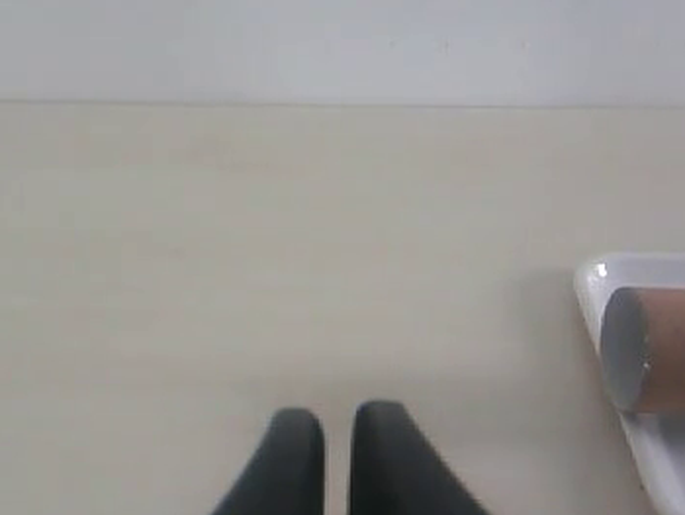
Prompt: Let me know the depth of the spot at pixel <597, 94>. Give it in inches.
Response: 26.9 inches.

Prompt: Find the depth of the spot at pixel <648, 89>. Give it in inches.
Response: 26.8 inches.

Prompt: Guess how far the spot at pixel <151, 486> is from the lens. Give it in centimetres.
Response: 37.0 centimetres.

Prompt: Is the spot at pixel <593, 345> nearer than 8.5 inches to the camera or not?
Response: Nope.

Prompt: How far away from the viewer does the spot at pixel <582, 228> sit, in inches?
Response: 21.4 inches.

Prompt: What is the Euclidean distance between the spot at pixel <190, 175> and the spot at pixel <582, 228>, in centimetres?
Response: 23.5 centimetres.

